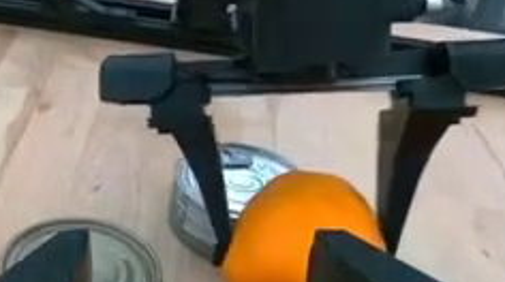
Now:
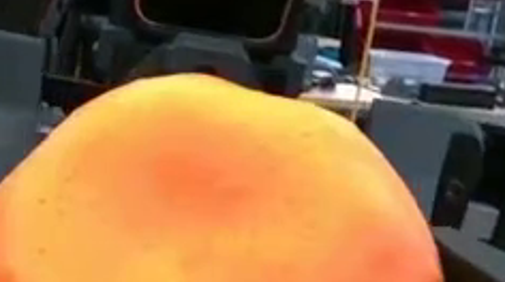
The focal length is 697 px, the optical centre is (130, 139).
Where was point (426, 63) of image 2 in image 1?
out of view
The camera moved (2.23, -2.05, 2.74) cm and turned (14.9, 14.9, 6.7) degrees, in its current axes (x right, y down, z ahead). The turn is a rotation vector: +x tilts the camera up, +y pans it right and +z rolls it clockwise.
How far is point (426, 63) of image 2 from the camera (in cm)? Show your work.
In image 1: out of view, so can't triangulate
Estimated depth ≈ 238.0 cm
